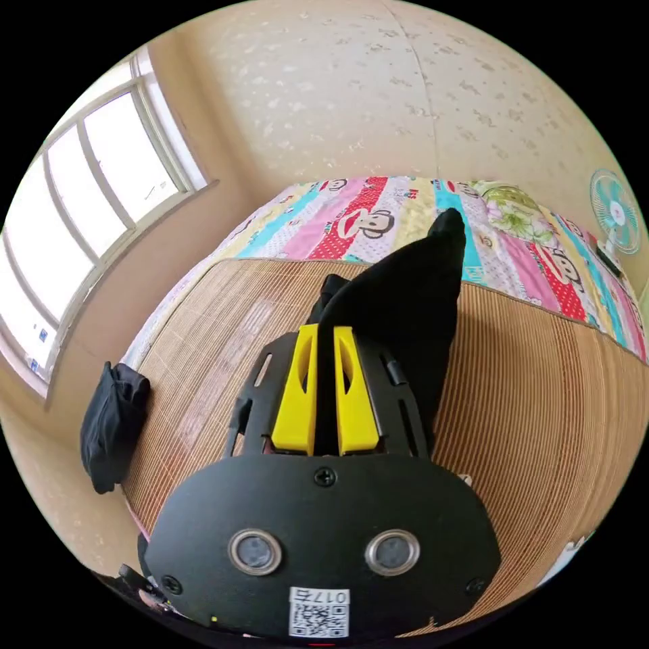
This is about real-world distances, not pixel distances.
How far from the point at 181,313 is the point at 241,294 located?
268 mm

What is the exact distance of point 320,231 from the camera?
1.742ft

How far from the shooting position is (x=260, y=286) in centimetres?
45.0

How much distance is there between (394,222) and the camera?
46.4cm

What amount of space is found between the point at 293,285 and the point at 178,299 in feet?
1.698

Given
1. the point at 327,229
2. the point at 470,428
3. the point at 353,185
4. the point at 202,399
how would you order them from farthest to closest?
the point at 353,185
the point at 327,229
the point at 202,399
the point at 470,428

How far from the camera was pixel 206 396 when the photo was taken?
0.315 m

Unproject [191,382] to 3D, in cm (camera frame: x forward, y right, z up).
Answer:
(34.7, -29.7, -11.1)

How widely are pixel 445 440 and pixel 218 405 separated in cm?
36.1

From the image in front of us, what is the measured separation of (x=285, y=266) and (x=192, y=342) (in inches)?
12.43

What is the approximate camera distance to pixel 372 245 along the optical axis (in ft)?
1.395

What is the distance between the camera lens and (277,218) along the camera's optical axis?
2.313ft

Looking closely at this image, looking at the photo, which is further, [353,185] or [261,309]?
[353,185]

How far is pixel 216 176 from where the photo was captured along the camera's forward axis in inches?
34.58

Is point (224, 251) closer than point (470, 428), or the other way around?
point (470, 428)

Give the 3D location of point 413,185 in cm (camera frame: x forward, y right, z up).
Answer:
(60.1, 36.6, 61.0)

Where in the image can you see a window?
(88, 203)

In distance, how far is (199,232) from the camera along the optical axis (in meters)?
0.946

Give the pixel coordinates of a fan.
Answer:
(615,213)
